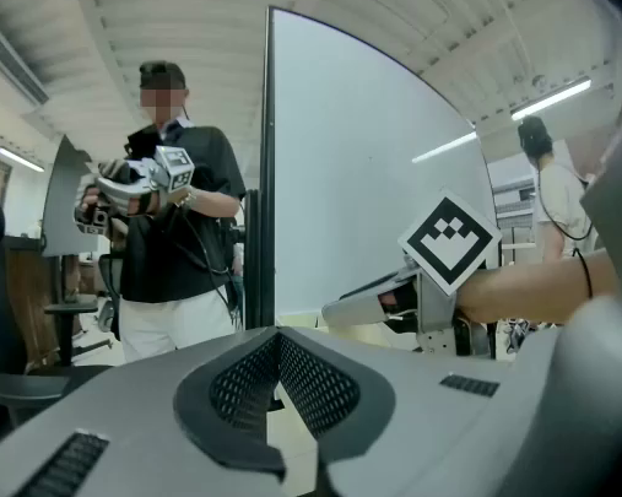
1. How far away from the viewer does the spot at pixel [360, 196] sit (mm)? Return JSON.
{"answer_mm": 323}
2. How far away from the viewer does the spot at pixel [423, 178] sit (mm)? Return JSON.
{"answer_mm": 440}
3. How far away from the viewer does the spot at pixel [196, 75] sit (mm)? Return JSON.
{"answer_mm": 1400}
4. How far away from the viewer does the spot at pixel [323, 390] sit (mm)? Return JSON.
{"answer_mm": 72}
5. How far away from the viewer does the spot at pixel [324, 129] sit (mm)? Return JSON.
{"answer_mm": 297}
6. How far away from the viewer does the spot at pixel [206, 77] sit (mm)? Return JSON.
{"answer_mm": 1480}
